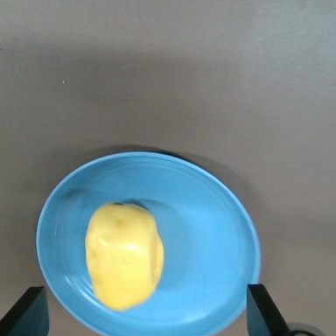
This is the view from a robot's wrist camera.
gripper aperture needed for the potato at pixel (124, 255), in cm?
6.7

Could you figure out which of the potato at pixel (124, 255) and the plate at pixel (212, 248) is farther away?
plate

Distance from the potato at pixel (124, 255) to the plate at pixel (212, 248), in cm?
8.6

